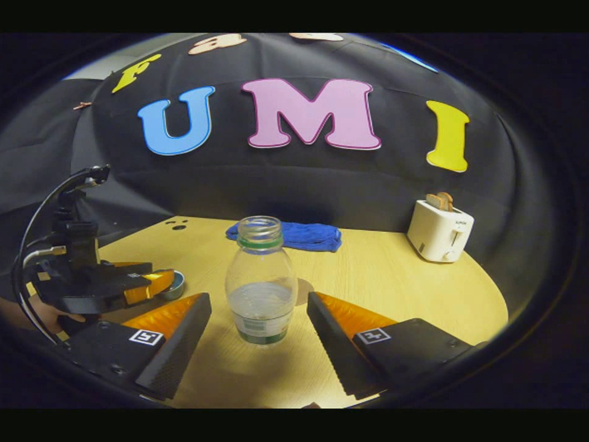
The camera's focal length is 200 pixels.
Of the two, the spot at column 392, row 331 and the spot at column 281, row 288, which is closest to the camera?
The spot at column 392, row 331

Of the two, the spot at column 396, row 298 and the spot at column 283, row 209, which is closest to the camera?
The spot at column 396, row 298

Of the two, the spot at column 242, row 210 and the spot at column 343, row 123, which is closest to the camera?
The spot at column 343, row 123

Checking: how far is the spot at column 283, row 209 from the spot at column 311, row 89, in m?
0.433 metres

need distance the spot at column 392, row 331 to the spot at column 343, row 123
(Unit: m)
0.536 metres

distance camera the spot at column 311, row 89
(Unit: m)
0.421 metres

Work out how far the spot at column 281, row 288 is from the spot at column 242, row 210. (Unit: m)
0.552 metres

